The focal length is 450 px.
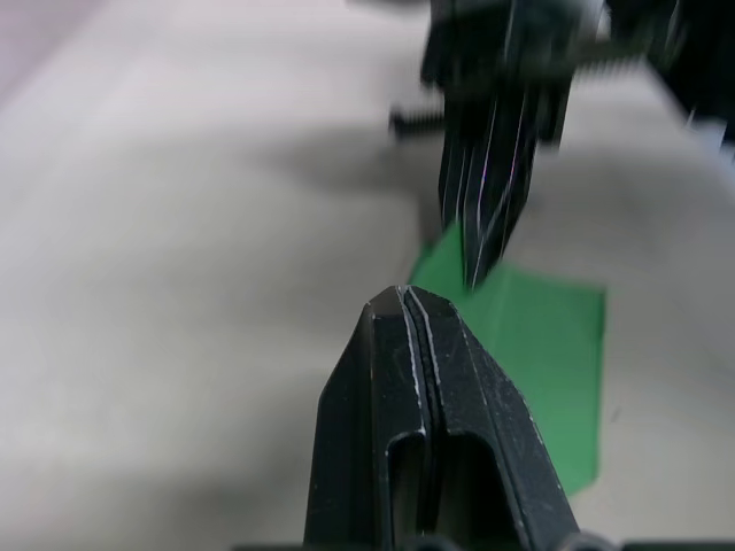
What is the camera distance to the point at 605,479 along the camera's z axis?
0.422ft

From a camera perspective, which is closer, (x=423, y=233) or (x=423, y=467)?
(x=423, y=467)

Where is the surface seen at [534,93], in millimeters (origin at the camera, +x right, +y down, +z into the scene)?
(59, -64, 160)

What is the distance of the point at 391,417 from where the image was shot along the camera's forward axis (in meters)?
0.06

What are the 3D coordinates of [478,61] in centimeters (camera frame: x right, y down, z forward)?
(3.9, -7.6, 16.0)

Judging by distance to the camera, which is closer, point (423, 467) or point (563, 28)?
point (423, 467)

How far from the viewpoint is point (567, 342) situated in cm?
15.9

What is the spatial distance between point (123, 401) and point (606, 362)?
16.0 centimetres

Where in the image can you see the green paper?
[541,344]

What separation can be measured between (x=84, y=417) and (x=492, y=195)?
0.16m

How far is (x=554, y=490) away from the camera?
56 millimetres

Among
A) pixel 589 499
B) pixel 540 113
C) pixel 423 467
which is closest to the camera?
pixel 423 467

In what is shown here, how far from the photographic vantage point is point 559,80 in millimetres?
155

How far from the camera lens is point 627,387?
0.15 meters

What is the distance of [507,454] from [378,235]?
0.14 m

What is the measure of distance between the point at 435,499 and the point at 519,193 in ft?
0.44

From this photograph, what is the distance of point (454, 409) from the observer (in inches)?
2.40

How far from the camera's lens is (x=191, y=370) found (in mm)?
148
